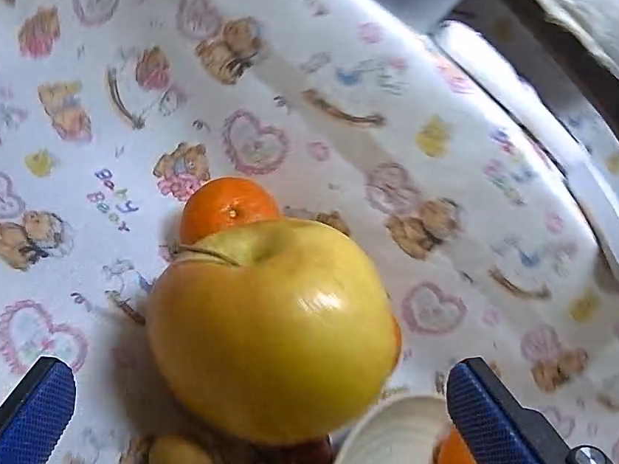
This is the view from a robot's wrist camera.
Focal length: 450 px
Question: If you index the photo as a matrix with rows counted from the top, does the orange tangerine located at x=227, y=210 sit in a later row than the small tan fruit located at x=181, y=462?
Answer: no

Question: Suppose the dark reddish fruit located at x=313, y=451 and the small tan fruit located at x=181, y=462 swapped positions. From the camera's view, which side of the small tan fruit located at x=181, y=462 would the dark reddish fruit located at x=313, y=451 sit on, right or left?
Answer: left

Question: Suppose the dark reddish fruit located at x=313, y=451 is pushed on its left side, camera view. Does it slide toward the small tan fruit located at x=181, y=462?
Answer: no

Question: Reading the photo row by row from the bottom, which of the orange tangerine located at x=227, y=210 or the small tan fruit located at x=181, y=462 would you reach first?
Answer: the small tan fruit

